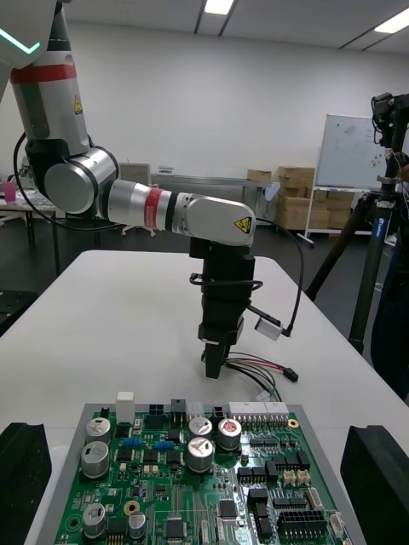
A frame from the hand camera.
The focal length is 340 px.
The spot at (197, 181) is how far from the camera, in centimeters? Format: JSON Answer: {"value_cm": 531.3}
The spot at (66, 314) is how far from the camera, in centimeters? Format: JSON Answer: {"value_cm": 75.3}
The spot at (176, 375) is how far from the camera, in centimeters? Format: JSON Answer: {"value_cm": 56.3}
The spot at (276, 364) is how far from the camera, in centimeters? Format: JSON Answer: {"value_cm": 62.6}
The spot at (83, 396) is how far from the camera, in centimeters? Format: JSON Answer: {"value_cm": 49.6}
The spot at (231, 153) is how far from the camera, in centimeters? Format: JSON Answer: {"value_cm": 529.9}
